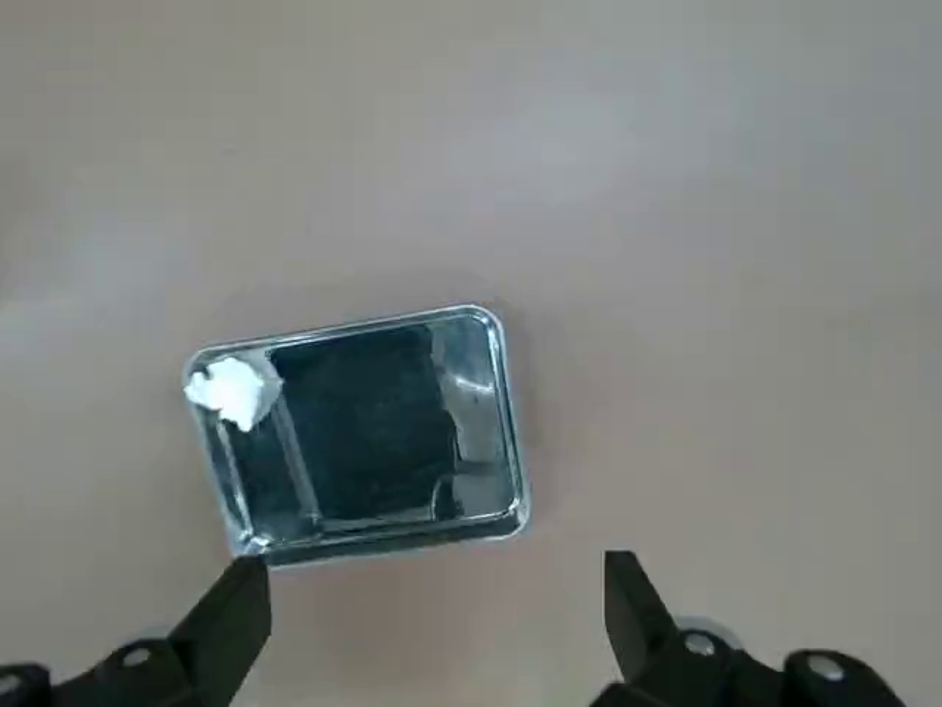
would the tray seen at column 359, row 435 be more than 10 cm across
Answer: Yes.
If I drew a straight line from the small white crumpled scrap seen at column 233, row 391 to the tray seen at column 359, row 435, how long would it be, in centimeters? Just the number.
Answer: 11.2
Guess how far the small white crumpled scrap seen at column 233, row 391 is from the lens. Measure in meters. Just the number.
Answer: 0.476
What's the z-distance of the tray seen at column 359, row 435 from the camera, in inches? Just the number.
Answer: 19.0
